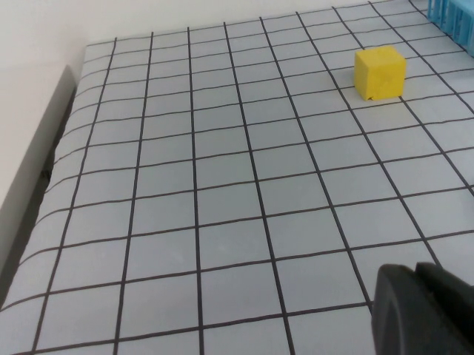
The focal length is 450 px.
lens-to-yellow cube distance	42 cm
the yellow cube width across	5 cm
